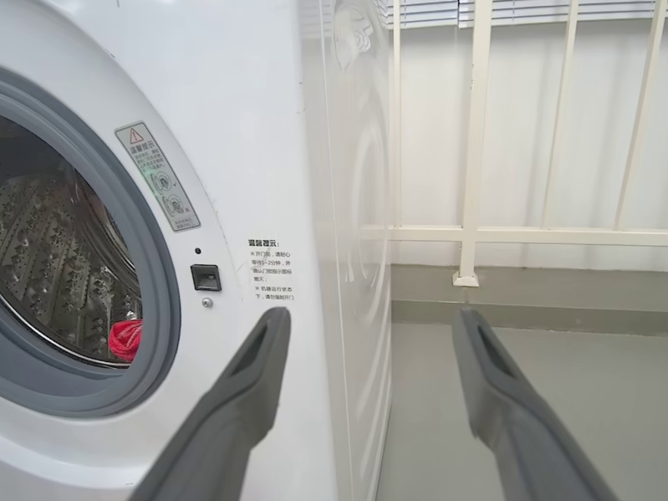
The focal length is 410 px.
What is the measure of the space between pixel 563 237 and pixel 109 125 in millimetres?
993

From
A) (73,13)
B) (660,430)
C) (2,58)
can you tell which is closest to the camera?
(73,13)

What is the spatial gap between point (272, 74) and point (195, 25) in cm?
5.1

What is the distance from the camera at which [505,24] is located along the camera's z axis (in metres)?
0.894

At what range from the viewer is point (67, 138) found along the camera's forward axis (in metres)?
0.296

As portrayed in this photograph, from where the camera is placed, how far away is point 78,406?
0.406 m

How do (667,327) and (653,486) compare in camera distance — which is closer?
(653,486)

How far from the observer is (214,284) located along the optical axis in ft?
1.033

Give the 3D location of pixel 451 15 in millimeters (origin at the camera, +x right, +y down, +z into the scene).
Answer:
(264, -526, 896)

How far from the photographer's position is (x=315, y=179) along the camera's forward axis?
261mm

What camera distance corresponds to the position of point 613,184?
975 millimetres

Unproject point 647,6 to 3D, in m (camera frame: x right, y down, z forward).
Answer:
(0.679, -0.531, 0.824)

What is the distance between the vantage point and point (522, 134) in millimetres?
983

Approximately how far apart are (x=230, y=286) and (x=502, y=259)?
1024 millimetres

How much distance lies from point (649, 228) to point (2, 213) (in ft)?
4.287

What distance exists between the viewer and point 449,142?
0.997m

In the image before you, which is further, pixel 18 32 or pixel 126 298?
pixel 126 298

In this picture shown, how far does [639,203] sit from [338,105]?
1027 millimetres

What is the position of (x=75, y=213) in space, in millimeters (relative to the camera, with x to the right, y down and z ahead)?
(-409, -58, 668)

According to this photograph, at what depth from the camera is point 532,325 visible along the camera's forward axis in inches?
39.64

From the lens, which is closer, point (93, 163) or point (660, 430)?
point (93, 163)

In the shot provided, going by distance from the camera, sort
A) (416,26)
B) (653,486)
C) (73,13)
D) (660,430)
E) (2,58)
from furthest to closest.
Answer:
(416,26), (660,430), (653,486), (2,58), (73,13)

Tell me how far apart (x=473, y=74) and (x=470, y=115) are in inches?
3.35
